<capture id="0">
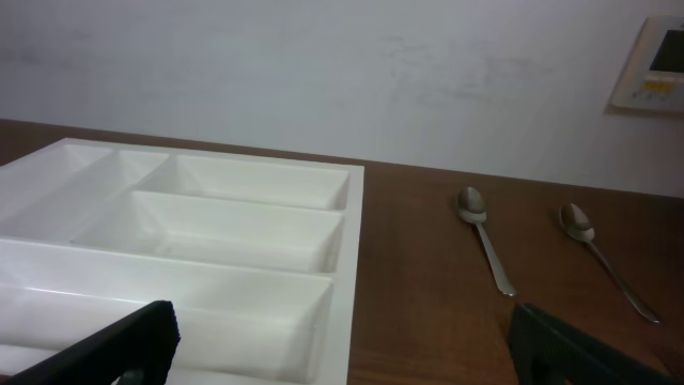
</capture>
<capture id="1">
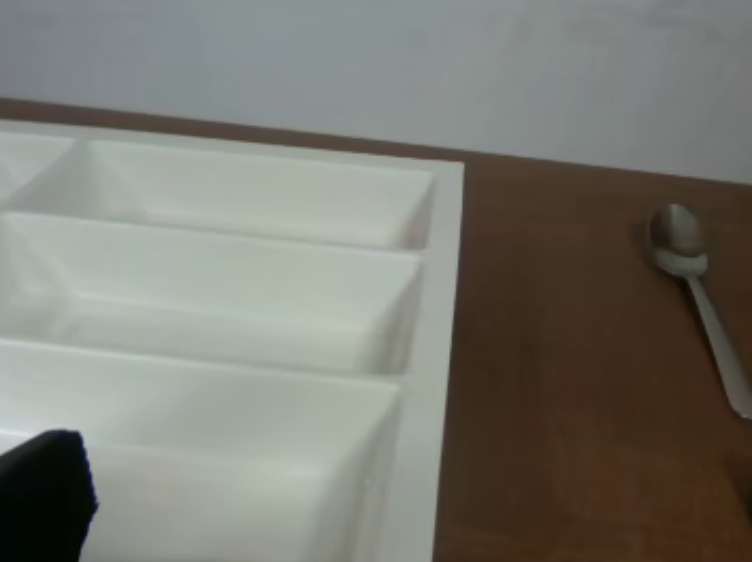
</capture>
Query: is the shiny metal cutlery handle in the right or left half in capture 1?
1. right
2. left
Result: 1
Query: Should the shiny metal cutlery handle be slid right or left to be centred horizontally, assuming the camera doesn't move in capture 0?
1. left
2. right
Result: 1
